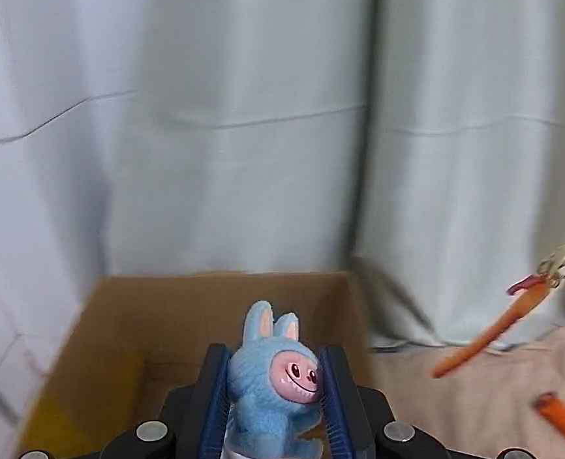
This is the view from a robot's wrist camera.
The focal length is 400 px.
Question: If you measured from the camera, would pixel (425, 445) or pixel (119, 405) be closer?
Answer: pixel (425, 445)

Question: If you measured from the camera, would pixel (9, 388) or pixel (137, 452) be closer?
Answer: pixel (137, 452)

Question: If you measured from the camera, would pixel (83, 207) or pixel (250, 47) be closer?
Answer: pixel (250, 47)

